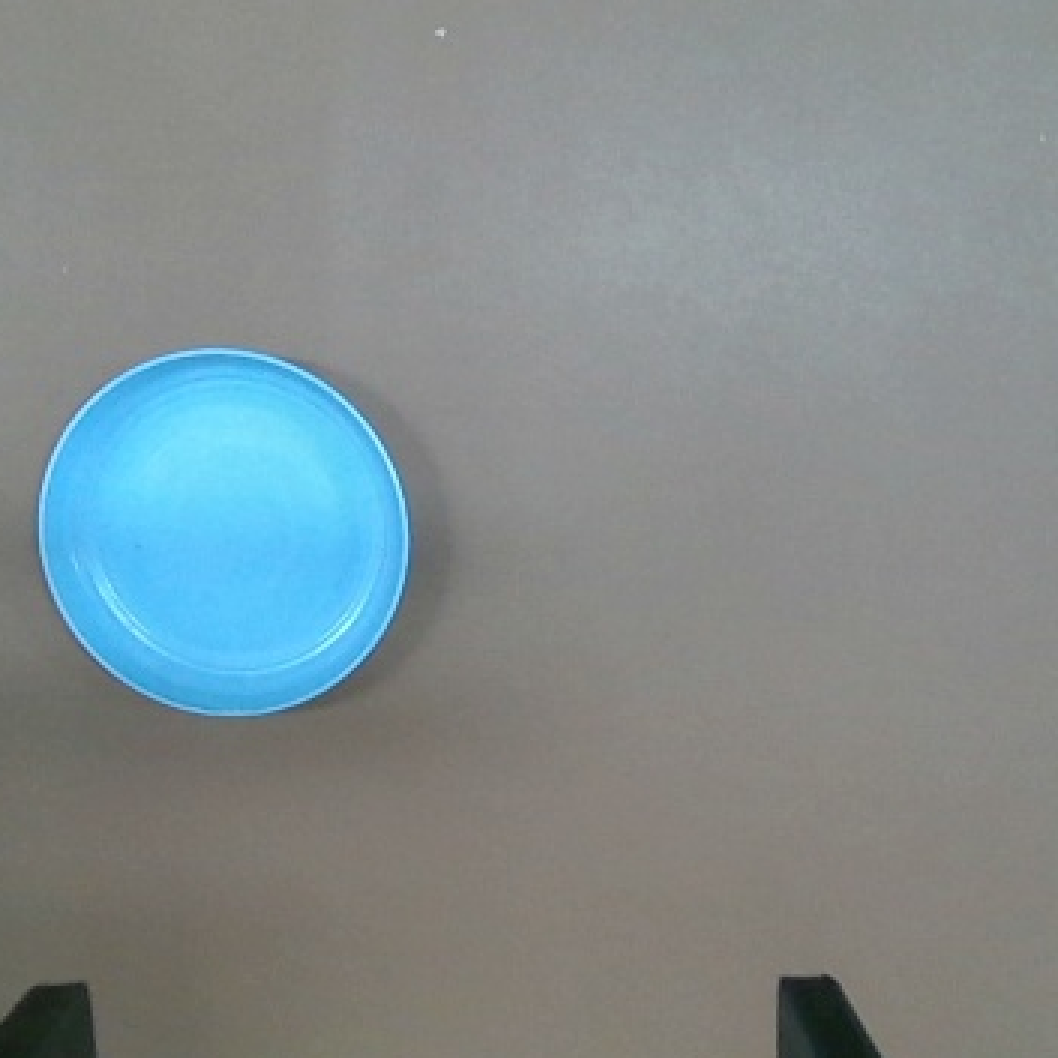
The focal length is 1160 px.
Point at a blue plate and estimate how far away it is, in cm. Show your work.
Pixel: (223, 505)
Edges: (40, 531), (406, 531)
Size in pixels = 406 - 40 = 366 px
Actual size ≈ 19.5 cm
Depth = focal length * actual size / size in pixels = 1160 * 19.5 / 366 = 61.8 cm
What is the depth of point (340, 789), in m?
0.664
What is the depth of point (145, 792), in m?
0.666
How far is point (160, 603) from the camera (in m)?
0.639
